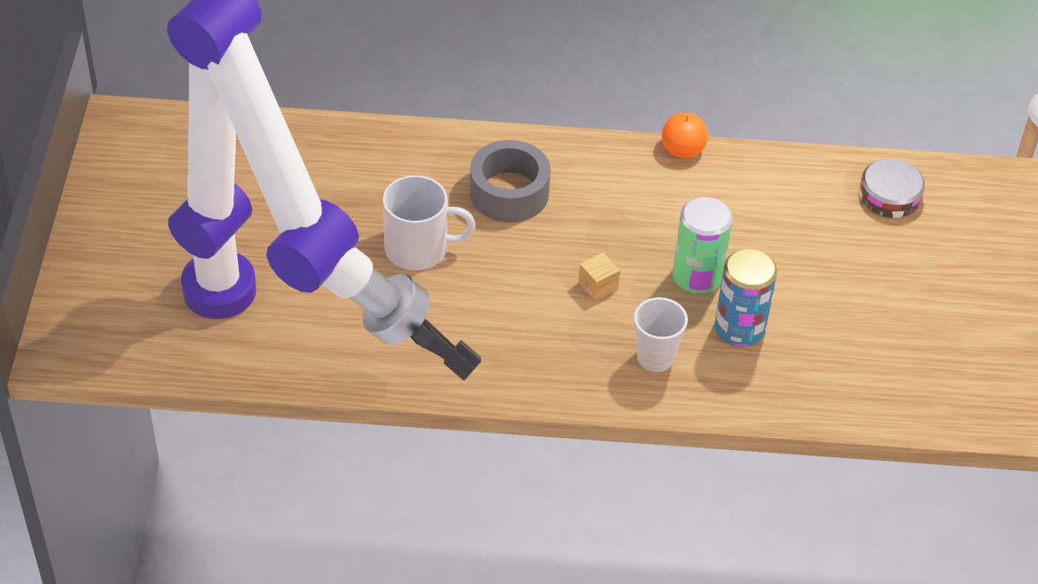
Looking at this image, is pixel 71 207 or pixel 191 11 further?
pixel 71 207

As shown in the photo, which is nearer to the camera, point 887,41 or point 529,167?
point 529,167

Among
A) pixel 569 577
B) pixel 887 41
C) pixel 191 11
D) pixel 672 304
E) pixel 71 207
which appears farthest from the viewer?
pixel 887 41

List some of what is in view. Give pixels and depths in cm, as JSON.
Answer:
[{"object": "can", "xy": [745, 297], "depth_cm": 251.9}]

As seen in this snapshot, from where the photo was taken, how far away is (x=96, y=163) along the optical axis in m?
2.770

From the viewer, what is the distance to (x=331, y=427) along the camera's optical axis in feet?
11.850

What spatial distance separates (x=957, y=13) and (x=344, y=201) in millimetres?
2061

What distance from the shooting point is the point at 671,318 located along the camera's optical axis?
255.6cm

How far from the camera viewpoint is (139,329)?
258.7cm

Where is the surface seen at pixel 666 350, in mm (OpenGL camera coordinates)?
(182, -73, -2527)

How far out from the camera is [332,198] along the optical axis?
274.2 centimetres

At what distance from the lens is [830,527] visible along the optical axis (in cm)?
350.8

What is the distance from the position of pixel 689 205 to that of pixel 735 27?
180.3cm

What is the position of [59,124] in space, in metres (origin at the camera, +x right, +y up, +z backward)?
(-0.606, 0.222, -2.694)

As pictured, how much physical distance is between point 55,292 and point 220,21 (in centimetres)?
57.7

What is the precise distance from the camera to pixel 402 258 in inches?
104.35

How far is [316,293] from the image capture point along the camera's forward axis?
2.634 meters

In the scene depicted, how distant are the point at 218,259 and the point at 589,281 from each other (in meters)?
0.474
